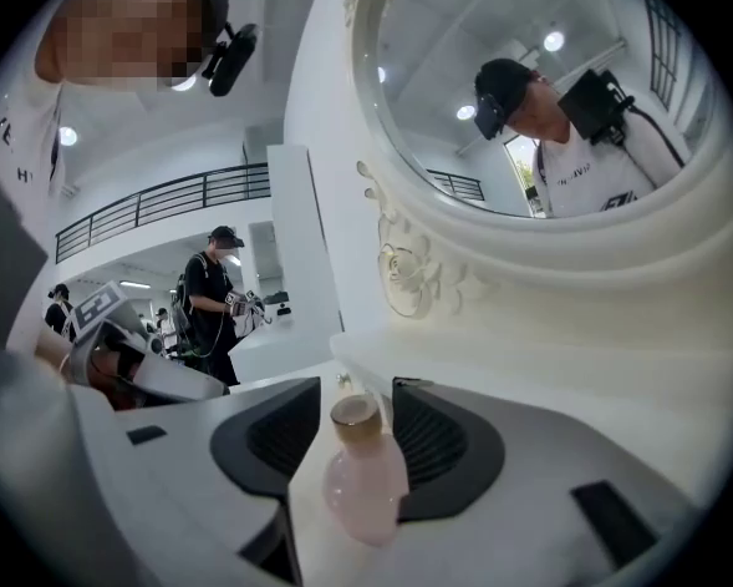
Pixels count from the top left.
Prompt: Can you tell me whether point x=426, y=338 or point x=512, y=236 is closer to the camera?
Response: Point x=512, y=236

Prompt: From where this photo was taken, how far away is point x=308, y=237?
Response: Approx. 93.9 cm

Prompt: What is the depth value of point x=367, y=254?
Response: Approx. 44.1 cm

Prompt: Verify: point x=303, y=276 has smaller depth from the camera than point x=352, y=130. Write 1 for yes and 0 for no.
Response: 0

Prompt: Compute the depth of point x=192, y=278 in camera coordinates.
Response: Approx. 97.5 cm

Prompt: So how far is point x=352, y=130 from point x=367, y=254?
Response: Approx. 29.7 cm

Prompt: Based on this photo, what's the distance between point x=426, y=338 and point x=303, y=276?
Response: Approx. 78.1 cm

